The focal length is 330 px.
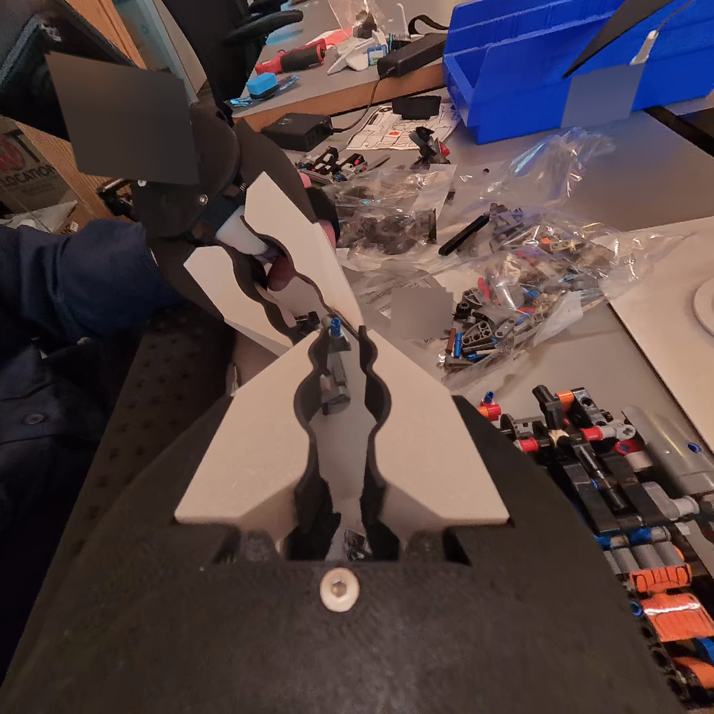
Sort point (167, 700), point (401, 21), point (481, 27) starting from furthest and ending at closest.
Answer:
1. point (401, 21)
2. point (481, 27)
3. point (167, 700)

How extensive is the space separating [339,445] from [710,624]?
195 mm

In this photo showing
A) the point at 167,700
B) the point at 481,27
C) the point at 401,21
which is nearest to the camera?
the point at 167,700

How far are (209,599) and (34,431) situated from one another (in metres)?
0.333

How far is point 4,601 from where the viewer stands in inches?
9.76

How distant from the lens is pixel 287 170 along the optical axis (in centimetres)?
16.9

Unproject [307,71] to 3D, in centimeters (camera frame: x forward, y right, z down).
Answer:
(69.4, -10.5, -59.7)

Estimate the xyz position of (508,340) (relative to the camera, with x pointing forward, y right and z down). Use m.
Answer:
(0.265, 0.119, -0.013)

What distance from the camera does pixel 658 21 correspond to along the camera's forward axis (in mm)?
350

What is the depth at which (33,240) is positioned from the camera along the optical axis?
12.56 inches

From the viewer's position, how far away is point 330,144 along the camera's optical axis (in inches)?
21.43

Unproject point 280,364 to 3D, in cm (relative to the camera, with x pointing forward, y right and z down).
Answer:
(10.6, -2.5, 0.3)

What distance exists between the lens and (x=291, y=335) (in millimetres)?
170

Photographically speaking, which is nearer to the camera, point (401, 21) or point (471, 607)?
point (471, 607)

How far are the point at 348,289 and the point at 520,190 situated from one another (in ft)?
1.010

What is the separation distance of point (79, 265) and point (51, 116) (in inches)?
9.70

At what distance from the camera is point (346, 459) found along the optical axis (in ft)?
0.772

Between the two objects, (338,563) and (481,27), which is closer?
(338,563)

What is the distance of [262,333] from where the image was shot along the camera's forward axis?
17.1 cm

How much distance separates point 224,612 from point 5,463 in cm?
32.0

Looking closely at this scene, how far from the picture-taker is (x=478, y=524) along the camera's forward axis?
2.49 inches

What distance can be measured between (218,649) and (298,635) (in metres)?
0.010

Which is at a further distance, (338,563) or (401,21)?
(401,21)
